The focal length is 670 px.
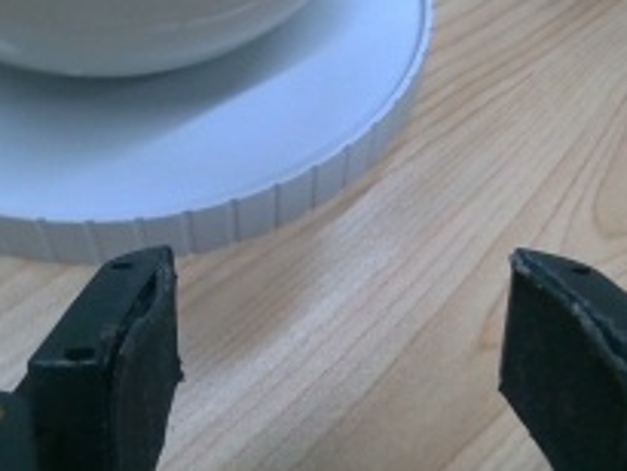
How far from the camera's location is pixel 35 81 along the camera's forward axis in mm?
160

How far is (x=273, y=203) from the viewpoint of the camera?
15.1cm

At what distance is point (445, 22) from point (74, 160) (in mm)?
119

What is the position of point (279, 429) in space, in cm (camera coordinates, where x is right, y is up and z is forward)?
(-0.7, -3.8, 12.9)

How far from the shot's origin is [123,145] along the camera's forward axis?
0.497ft

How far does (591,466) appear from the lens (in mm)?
78

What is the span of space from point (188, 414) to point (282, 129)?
0.069 m

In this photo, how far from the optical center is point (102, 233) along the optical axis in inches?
5.53

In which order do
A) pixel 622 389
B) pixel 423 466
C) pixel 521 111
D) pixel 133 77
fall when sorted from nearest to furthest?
pixel 622 389 < pixel 423 466 < pixel 133 77 < pixel 521 111

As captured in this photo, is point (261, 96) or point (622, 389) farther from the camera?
point (261, 96)

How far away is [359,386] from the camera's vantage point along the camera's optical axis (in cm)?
13.6

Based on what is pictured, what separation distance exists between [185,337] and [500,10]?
14.3 cm

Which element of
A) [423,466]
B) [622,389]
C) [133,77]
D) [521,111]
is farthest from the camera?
[521,111]

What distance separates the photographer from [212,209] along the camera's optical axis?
0.144m

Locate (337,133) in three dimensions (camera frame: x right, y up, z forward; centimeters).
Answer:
(0.6, 2.4, 15.9)

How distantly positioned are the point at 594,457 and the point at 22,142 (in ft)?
0.430

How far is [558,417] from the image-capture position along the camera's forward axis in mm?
86

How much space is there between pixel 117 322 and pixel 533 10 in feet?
0.595

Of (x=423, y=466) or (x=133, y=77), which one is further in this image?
(x=133, y=77)

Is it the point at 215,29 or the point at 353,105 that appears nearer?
the point at 215,29

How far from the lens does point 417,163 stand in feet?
0.562

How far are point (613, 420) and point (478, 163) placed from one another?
0.349 feet

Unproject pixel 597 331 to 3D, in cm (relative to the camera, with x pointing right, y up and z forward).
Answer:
(3.3, -1.1, 7.9)
